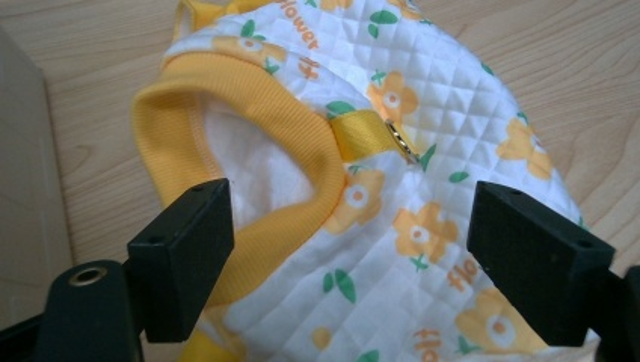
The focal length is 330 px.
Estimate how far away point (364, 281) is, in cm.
12.7
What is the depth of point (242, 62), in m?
0.131
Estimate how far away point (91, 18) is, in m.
0.199
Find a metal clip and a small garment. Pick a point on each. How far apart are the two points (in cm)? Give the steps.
Metal clip: pixel (414, 159), depth ≈ 15.6 cm
Small garment: pixel (319, 100), depth ≈ 13.3 cm
Difference in the image plane ≈ 5.0 cm
Depth difference = 15.6 − 13.3 = 2.3 cm
Total distance = √(difference in the image plane² + depth difference²) = √(5.0² + 2.3²) = 5.5 cm
